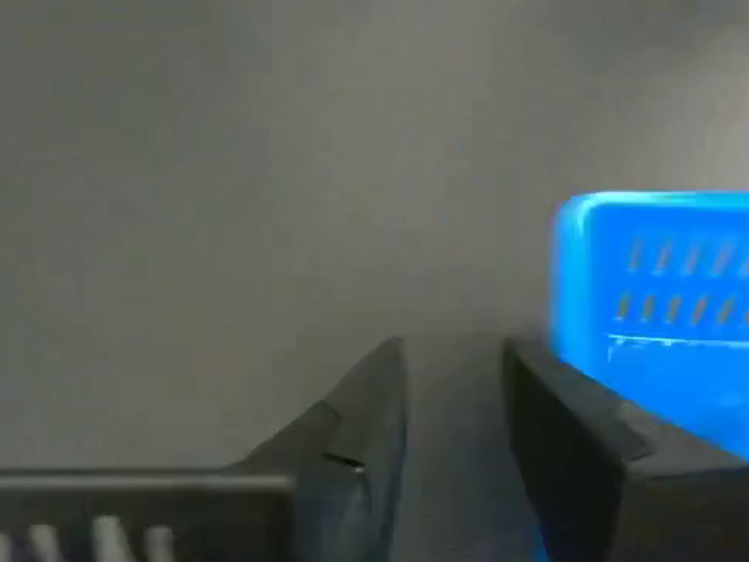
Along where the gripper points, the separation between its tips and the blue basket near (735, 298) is 2.5cm.
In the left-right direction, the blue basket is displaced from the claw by 7.1cm to the right.
